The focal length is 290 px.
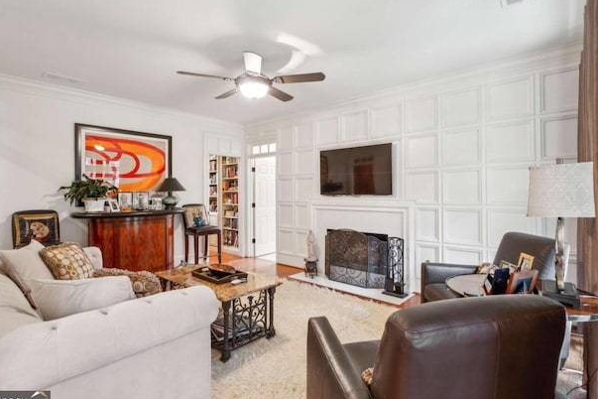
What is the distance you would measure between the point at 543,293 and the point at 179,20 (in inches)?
123

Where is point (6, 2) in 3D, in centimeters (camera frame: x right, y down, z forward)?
(-211, -142, 216)

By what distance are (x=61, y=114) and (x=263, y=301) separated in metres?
3.63

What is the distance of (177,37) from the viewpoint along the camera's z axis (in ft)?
8.57

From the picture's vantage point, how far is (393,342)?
2.62ft

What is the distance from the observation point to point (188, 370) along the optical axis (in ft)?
5.36

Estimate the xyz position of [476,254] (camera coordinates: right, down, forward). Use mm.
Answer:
(2028, 629, 3320)

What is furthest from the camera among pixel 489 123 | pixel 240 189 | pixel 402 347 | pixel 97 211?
pixel 240 189

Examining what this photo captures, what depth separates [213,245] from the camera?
707 cm

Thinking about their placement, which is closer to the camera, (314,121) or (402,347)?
(402,347)

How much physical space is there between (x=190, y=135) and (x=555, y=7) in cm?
494

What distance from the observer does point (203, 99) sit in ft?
14.4

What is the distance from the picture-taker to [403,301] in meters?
3.51

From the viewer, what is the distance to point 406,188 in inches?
153

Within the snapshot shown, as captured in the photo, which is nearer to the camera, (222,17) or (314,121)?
(222,17)

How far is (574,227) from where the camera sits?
2783 millimetres

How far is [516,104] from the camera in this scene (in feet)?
10.1

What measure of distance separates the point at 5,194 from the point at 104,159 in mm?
1124

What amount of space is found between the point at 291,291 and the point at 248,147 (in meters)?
3.28

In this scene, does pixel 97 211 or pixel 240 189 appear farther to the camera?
pixel 240 189

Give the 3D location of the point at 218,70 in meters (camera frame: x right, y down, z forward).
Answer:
(-0.90, -1.44, 3.31)

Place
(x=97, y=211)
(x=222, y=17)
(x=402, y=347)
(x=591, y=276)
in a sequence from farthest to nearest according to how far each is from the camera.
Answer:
1. (x=97, y=211)
2. (x=222, y=17)
3. (x=591, y=276)
4. (x=402, y=347)

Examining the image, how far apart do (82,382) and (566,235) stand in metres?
3.89
